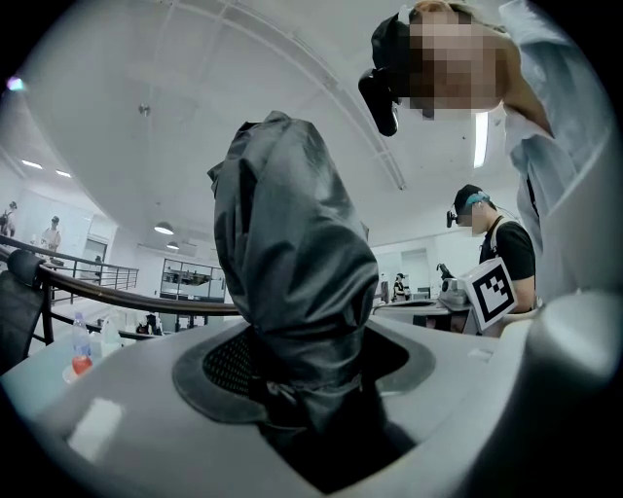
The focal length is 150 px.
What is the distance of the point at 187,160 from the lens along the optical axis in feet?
7.750

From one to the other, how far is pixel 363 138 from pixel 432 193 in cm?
216.3

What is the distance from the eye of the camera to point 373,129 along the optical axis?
5.954 ft

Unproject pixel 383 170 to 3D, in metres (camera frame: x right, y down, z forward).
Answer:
(1.695, -1.702, 2.807)

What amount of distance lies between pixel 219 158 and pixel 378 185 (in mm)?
3703

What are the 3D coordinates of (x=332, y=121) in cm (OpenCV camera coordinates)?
(42.1, -203.8, 190.8)

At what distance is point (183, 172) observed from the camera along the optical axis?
2645 millimetres

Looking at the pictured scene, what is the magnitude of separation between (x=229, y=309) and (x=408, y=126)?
3346 millimetres

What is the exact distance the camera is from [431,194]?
9.012ft

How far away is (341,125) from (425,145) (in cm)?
164.5

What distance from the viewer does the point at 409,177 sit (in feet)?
9.299

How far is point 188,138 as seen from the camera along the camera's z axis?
192.0 cm

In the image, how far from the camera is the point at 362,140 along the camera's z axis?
85.96 inches

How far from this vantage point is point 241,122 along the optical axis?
1884mm

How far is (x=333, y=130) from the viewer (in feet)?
6.822

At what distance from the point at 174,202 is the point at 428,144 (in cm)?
661.5

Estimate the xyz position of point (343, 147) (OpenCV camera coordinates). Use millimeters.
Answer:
(693, -1888, 2401)
